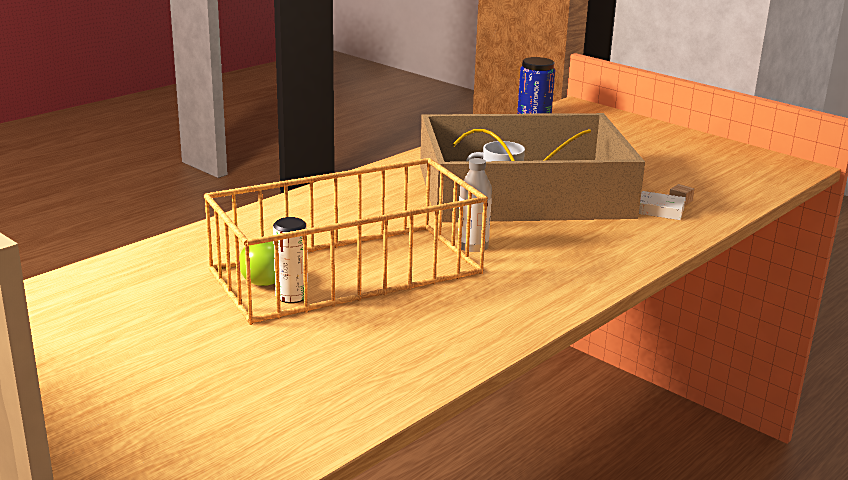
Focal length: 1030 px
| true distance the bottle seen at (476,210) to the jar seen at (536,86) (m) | 0.78 |
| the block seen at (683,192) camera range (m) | 2.09 |
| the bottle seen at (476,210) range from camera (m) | 1.84 |
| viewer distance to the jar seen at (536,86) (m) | 2.52 |
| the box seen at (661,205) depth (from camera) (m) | 2.04 |
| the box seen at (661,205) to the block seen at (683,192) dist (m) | 0.08 |
